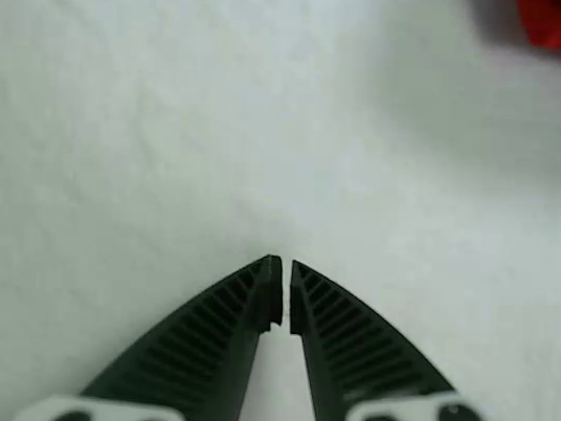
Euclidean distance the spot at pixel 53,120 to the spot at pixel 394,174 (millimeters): 101
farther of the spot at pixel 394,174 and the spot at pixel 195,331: spot at pixel 394,174
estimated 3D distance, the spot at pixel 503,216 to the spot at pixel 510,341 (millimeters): 37
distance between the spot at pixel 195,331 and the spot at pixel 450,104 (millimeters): 101
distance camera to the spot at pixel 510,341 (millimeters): 137
